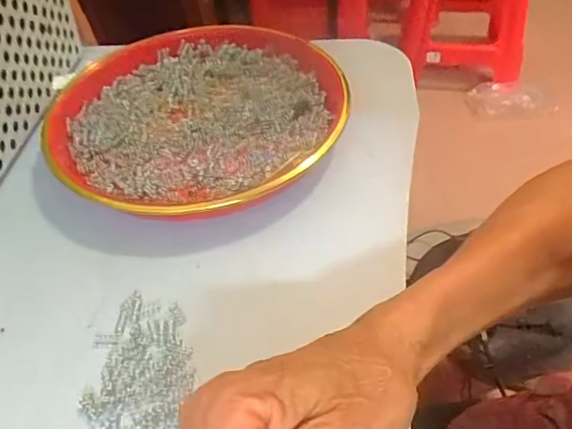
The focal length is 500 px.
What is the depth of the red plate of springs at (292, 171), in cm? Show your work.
Edges: (41, 152), (349, 91)
True size ≈ 24.0 cm
Apparent size = √((349 - 41)² + (152 - 91)²) = 314 px
Distance from the camera = focal length × true size / apparent size = 500 × 24.0 / 314 = 38.2 cm
